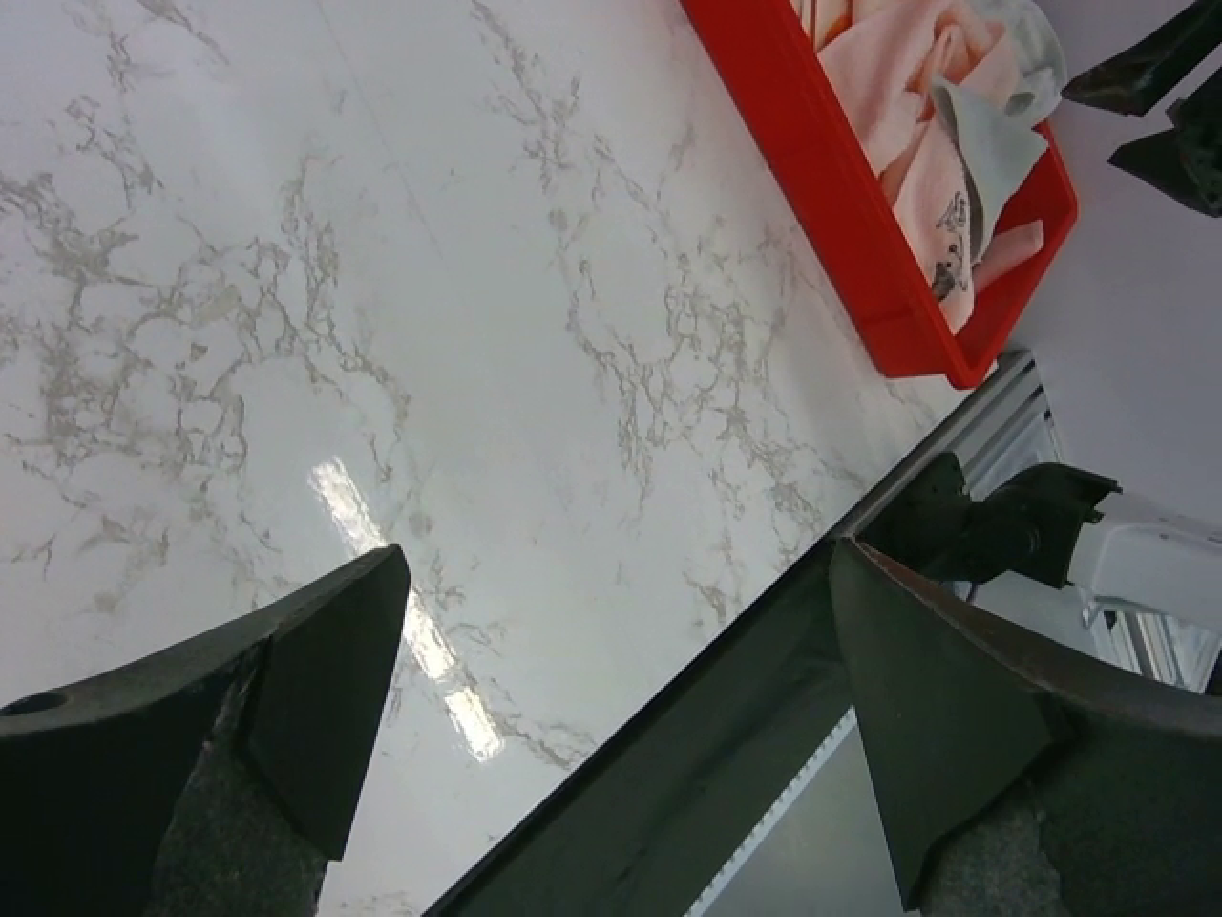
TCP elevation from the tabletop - 9.6 inches
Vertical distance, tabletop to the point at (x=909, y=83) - 3.4 inches
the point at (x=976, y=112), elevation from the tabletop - 4.4 inches
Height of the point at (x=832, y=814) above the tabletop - 0.0 inches
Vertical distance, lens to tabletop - 14.3 inches
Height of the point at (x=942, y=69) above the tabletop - 3.9 inches
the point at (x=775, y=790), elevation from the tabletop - 0.0 inches
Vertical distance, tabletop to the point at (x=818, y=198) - 1.1 inches
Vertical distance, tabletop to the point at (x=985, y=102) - 4.5 inches
